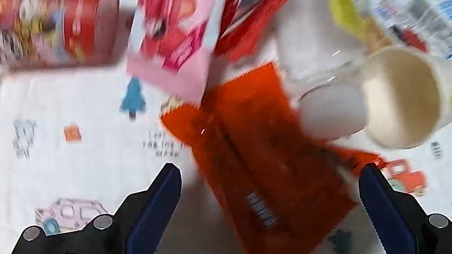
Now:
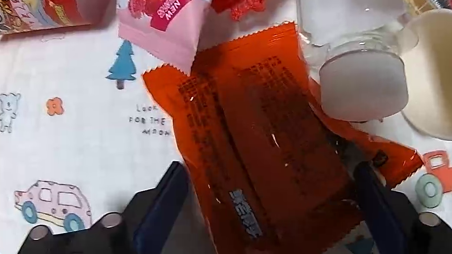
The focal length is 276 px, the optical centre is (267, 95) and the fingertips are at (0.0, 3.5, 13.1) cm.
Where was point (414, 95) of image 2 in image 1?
[375, 115]
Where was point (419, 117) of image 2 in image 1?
[380, 133]
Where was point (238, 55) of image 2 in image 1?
[236, 91]
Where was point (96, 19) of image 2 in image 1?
[106, 56]
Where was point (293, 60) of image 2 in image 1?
[278, 93]
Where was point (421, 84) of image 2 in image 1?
[380, 107]
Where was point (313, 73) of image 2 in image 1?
[294, 102]
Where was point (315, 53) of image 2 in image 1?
[294, 86]
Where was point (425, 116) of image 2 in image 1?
[385, 132]
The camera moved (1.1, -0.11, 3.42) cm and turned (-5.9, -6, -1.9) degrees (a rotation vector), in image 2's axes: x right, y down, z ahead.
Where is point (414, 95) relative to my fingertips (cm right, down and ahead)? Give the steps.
Same point in image 1: (375, 115)
Lens distortion: too large to triangulate
Estimated depth ≈ 14.8 cm
Right of the camera ≈ 8.8 cm
Down from the camera ≈ 0.0 cm
From the fingertips = (right, down, depth) - fingertips = (8.8, 0.0, 14.8) - (0.0, 3.5, 13.1) = (8.8, -3.5, 1.7) cm
If I closed now, would that point be between the fingertips? no
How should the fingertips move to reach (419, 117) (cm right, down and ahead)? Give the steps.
Same point in image 1: (380, 133)
Lens distortion: too large to triangulate
Estimated depth ≈ 14.2 cm
Right of the camera ≈ 8.8 cm
Down from the camera ≈ 1.3 cm
From the fingertips = (right, down, depth) - fingertips = (8.8, 1.3, 14.2) - (0.0, 3.5, 13.1) = (8.8, -2.2, 1.1) cm
If I closed now, would that point be between the fingertips? no
